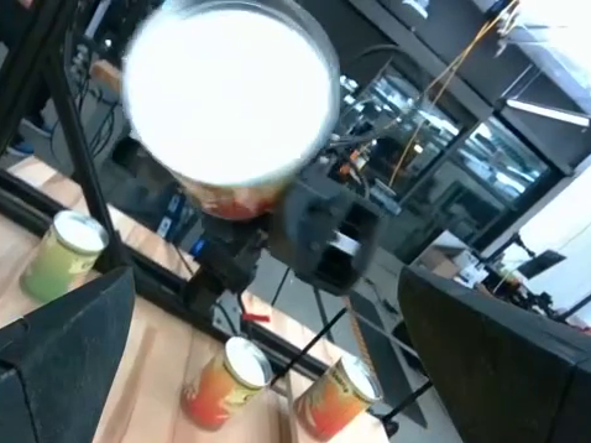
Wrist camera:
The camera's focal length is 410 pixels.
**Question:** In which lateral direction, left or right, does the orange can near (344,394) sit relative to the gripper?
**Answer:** Right

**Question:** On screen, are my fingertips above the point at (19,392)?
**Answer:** Yes

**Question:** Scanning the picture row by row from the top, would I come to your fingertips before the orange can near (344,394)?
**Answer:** Yes

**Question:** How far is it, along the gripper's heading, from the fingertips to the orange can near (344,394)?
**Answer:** 11.6 in

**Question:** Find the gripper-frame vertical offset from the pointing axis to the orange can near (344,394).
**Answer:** Down 12.5 in

